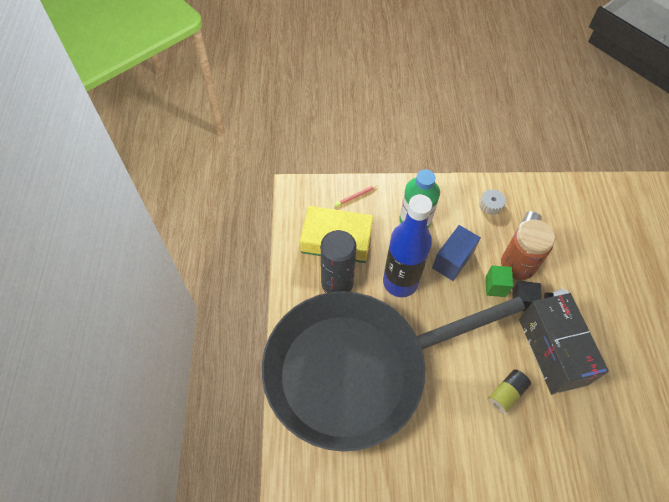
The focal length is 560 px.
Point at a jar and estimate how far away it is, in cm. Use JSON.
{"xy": [528, 248], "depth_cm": 86.3}
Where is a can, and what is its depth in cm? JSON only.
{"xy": [338, 261], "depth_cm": 81.3}
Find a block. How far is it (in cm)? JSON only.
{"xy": [498, 281], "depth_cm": 89.8}
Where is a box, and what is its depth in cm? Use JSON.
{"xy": [562, 344], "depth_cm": 81.4}
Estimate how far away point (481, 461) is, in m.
0.806
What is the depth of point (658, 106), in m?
2.003
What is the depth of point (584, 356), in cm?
80.5
